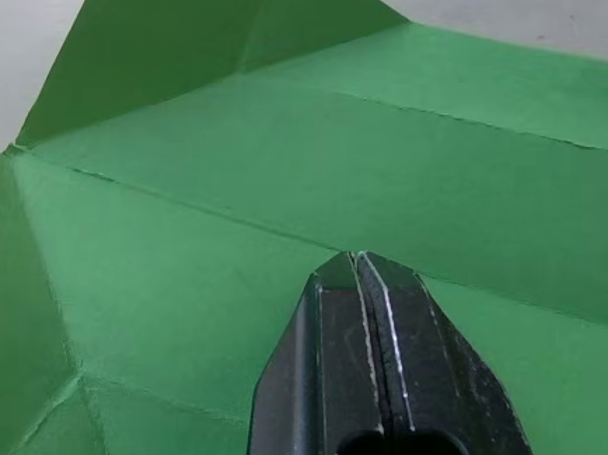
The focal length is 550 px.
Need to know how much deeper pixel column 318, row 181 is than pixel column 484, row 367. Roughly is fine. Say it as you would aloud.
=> Five centimetres
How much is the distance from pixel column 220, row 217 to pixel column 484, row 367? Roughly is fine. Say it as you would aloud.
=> Six centimetres
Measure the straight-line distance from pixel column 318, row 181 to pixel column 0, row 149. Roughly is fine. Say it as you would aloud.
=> Seven centimetres
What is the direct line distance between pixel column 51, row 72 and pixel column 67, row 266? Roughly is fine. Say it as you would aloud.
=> Five centimetres
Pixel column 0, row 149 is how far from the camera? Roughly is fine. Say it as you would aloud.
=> Twelve centimetres
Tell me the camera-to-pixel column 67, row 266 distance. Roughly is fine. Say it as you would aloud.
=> Eleven centimetres
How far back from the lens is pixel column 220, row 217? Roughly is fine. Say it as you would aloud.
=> Eleven centimetres
